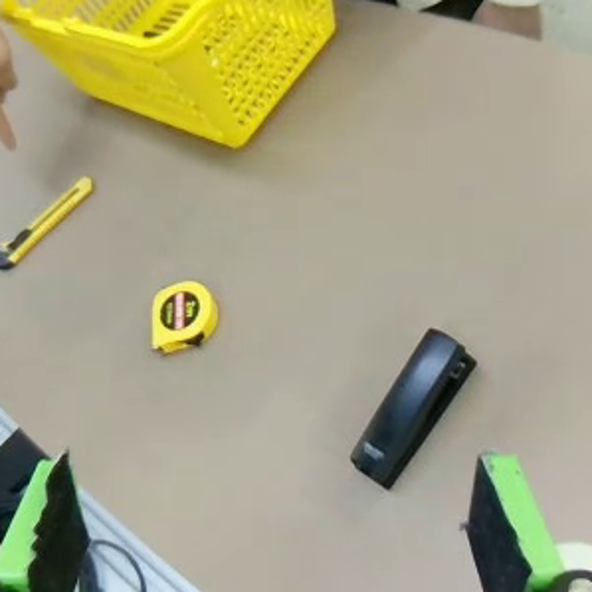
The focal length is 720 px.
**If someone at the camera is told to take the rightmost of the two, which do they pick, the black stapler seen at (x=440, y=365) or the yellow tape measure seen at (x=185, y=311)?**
the black stapler

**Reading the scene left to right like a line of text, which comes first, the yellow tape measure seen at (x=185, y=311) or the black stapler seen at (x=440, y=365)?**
the yellow tape measure

